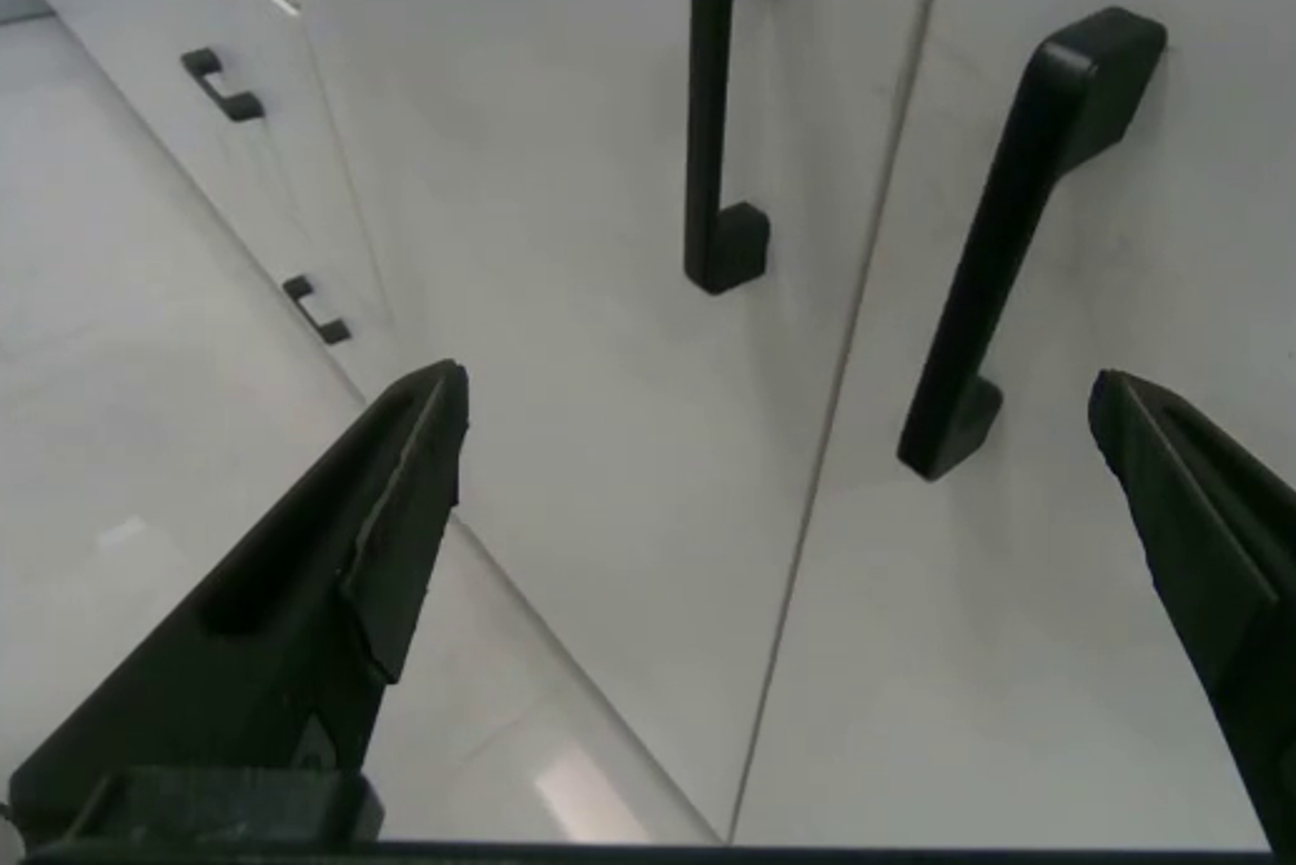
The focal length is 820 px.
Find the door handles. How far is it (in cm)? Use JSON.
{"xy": [1016, 236], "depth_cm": 14.2}
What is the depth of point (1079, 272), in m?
0.159
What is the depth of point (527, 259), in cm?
34.3
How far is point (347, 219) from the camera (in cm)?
53.0
